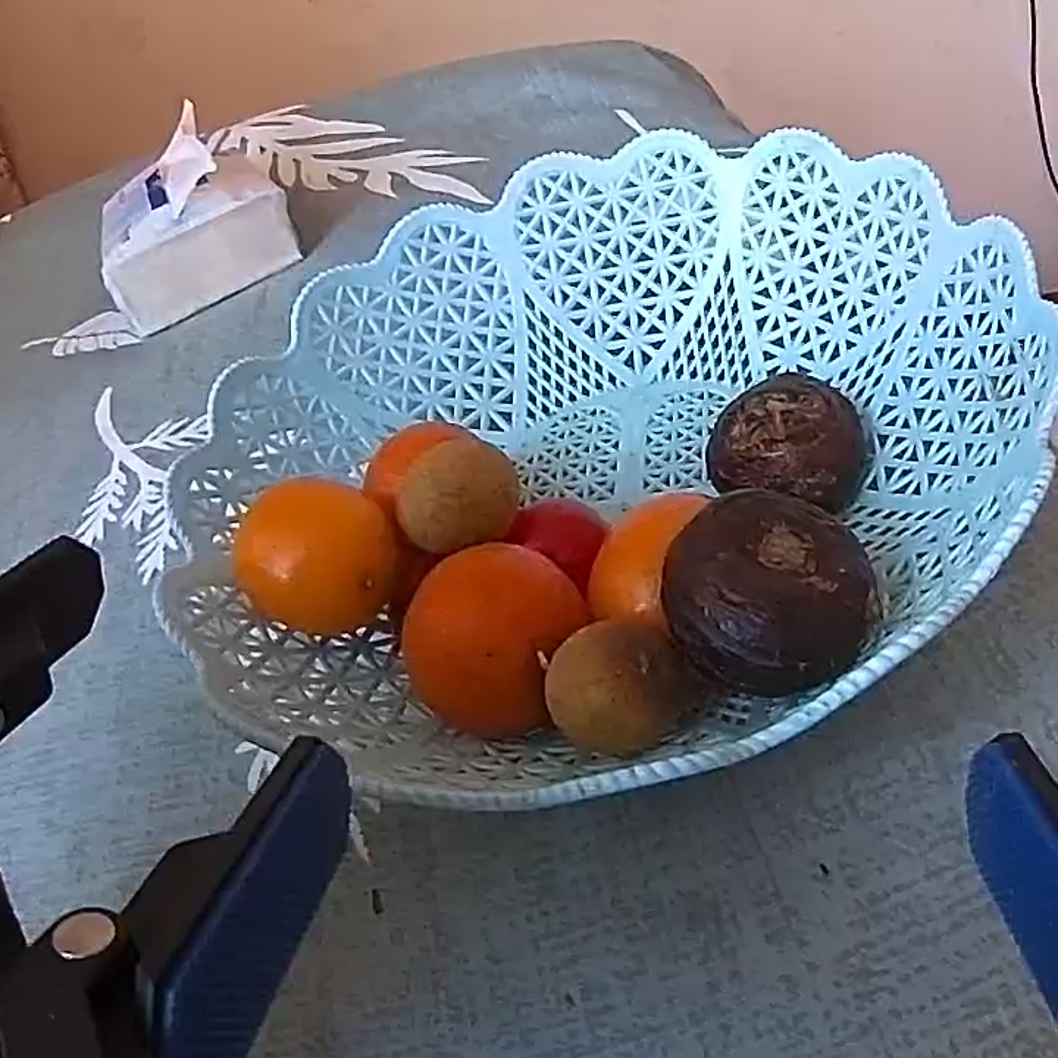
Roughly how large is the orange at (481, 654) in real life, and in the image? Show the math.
Real size ≈ 3.8 cm
Edges: (453, 726), (523, 548)
Size in the image = √((523 - 453)² + (726 - 548)²) = 191 px
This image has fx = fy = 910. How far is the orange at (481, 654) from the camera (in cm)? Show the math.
Distance = focal length · real size / size in the image = 910 · 3.8 / 191 = 18.1 cm
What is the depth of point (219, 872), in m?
0.078
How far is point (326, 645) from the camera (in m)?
0.192
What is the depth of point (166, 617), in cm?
17.3
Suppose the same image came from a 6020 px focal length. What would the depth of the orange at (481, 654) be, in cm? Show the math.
Distance = focal length · real size / size in the image = 6020 · 3.8 / 191 = 119.8 cm
